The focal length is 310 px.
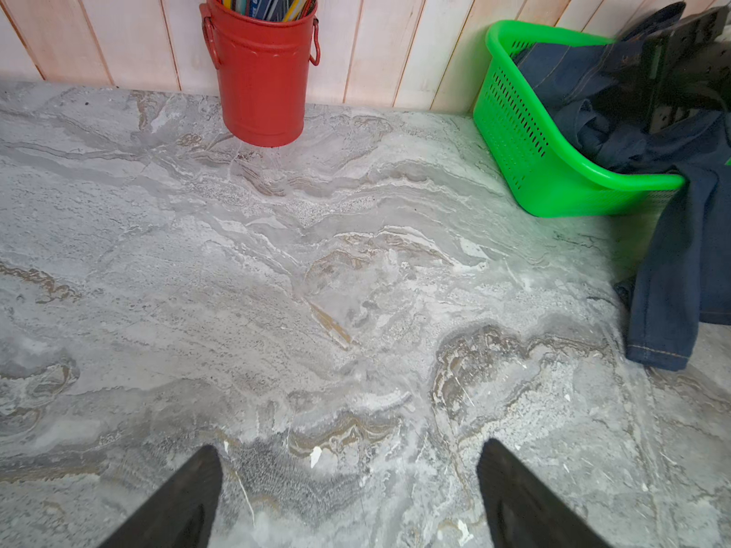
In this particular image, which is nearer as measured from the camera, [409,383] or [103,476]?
[103,476]

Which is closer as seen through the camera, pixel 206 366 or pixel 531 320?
pixel 206 366

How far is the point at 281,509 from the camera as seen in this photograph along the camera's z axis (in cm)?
19.6

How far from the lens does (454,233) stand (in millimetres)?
355

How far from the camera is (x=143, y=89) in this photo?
0.36m

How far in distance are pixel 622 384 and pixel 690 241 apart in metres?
0.15

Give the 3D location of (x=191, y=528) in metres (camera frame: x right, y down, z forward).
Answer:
(-0.044, 0.060, 0.074)

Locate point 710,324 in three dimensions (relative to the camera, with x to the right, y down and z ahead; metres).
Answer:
(0.425, 0.058, 0.403)

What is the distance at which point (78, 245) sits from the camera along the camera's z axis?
0.24m

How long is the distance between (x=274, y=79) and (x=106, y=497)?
0.32 metres

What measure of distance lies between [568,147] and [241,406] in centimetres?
36.5

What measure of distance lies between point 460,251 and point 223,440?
27.9 cm

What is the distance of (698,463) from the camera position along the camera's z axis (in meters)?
0.30

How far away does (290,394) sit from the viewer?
0.755ft

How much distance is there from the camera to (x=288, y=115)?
1.057 ft

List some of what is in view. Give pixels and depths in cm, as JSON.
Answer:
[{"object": "basket", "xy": [537, 156], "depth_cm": 35.6}]

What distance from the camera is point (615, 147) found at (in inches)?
15.77

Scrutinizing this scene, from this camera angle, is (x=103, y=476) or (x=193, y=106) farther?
(x=193, y=106)
